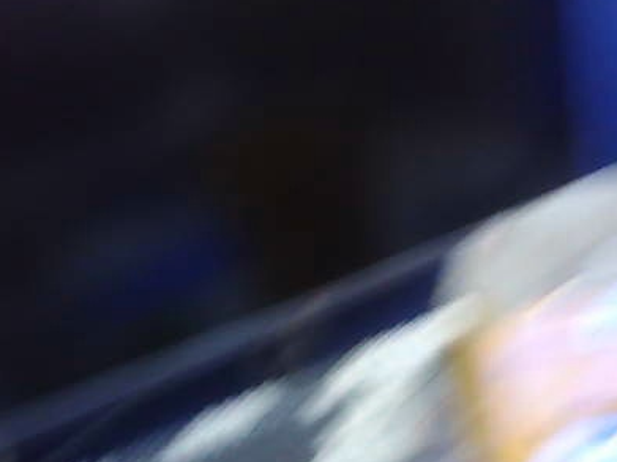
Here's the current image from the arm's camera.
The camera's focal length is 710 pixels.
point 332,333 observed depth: 0.73 m.
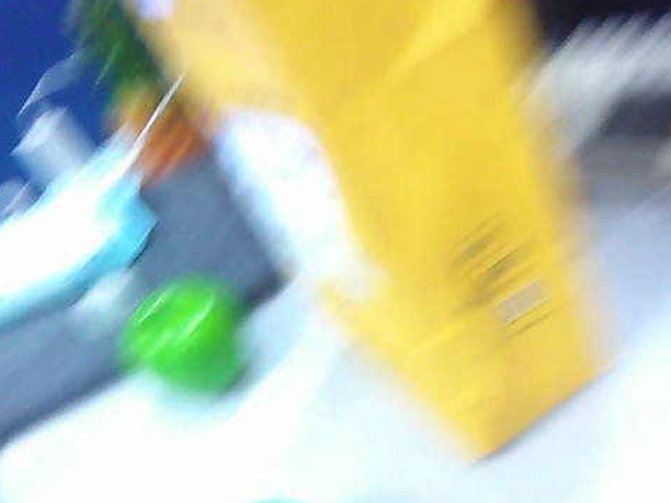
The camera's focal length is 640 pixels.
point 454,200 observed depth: 0.25 m.
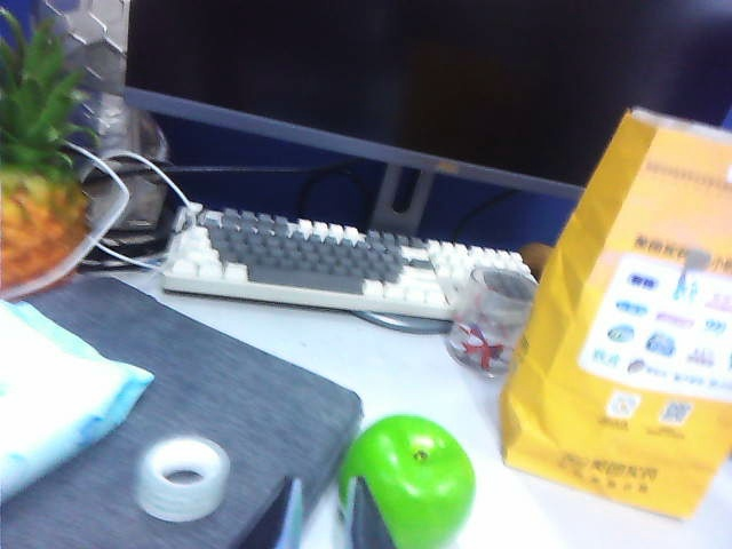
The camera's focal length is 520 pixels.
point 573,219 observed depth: 0.37 m.
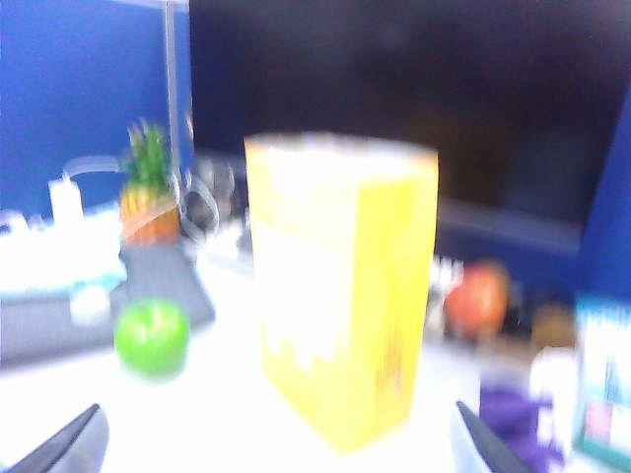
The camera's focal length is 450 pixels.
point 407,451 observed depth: 0.44 m.
